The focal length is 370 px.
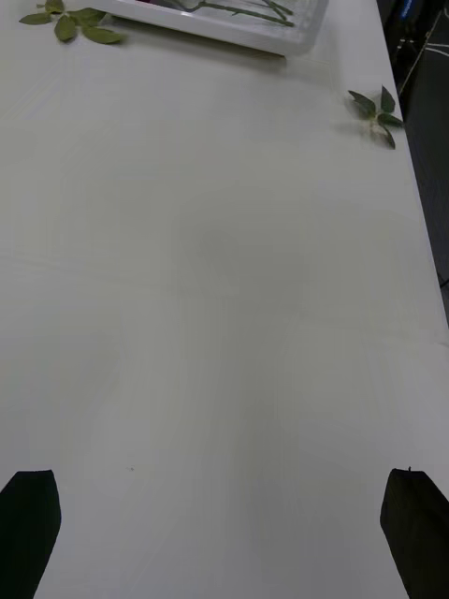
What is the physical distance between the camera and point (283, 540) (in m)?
0.264

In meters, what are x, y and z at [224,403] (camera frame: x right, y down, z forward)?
(0.002, 0.087, 0.307)

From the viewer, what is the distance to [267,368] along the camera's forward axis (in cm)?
32.9

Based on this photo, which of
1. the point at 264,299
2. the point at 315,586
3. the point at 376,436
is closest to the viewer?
the point at 315,586

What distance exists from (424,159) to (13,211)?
2.049 m

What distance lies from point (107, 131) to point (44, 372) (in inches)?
12.13

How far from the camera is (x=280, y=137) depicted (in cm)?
50.1

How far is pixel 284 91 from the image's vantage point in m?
0.560

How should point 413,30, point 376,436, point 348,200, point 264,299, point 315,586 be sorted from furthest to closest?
point 413,30
point 348,200
point 264,299
point 376,436
point 315,586

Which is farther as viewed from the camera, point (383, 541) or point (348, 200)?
point (348, 200)

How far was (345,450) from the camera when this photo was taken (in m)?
0.304

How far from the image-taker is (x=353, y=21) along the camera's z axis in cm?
72.9

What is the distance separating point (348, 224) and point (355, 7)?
638mm

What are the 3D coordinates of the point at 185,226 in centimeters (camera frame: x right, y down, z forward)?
(-4.0, -7.9, 39.5)

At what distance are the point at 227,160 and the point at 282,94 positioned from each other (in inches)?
7.39

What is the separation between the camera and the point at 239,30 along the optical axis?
1.830 feet

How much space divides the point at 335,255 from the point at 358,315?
7.5 centimetres

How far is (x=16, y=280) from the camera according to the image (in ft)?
1.088

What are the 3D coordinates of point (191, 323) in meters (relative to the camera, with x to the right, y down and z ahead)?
(-0.029, 0.022, 0.339)

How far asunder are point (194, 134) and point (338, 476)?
0.420 m

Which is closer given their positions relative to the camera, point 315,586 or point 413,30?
point 315,586

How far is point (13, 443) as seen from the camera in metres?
0.267

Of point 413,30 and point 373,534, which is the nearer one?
point 373,534
